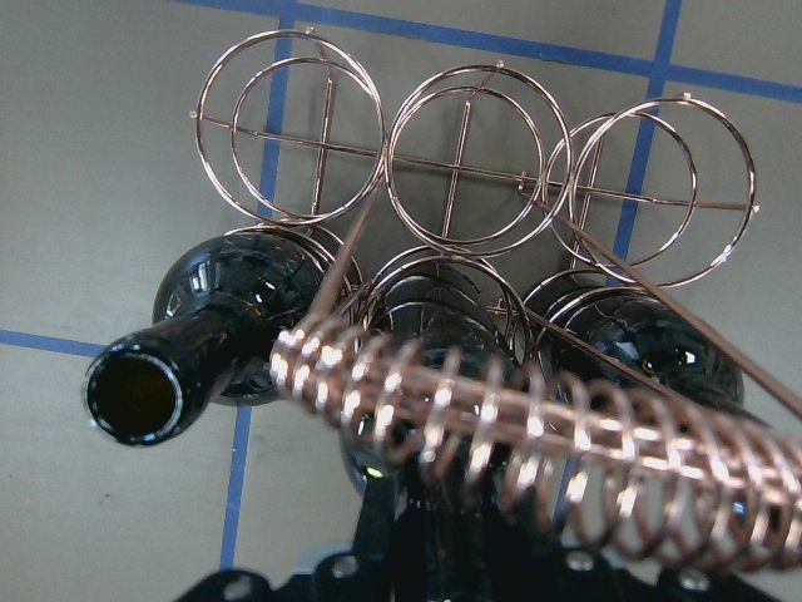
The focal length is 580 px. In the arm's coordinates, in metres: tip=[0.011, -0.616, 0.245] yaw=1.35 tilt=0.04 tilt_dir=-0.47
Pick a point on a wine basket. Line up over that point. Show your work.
Wine basket: pixel (463, 153)
Where the gripper would land: (426, 338)
Offset right in the picture ≈ 0.025 m
Offset up in the picture ≈ 0.122 m
Picture right, in the arm's axes = (cos(yaw), sin(yaw)) = (cos(1.35), sin(1.35)) = (0.219, 0.976)
Picture up, in the arm's axes = (-sin(yaw), cos(yaw)) = (-0.976, 0.219)
Move = offset right × picture right + offset up × picture up = 0.025 × (0.219, 0.976) + 0.122 × (-0.976, 0.219) = (-0.114, 0.051) m
Target = tip + move = (0.011, -0.616) + (-0.114, 0.051) = (-0.103, -0.565) m
Distance to move = √((-0.114)² + 0.051²) = 0.125 m
Lined up before moving (within 0.02 m)? 0.125 ≥ 0.02, so no
